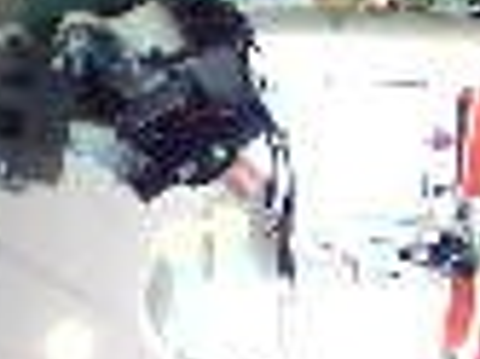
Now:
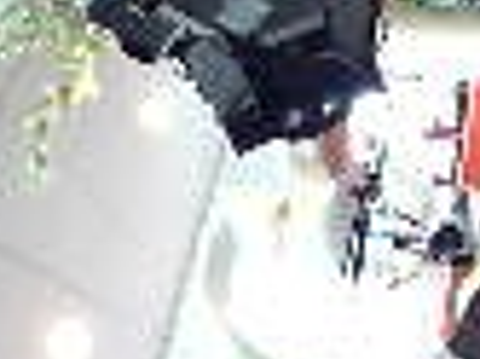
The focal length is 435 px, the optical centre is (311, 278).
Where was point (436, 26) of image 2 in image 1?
[439, 33]
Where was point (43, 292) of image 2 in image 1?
[44, 293]
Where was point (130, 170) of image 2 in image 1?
hidden
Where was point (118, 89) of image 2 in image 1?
hidden
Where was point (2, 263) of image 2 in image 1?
[5, 264]
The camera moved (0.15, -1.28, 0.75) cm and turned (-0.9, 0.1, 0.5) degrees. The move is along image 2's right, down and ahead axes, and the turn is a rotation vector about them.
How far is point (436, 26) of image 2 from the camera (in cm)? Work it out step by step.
Match in image 1: (439, 33)
Lens distortion: too large to triangulate
Depth ≈ 240.4 cm
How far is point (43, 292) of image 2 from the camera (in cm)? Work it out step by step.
Match in image 1: (44, 293)
Lens distortion: too large to triangulate
Depth ≈ 206.4 cm
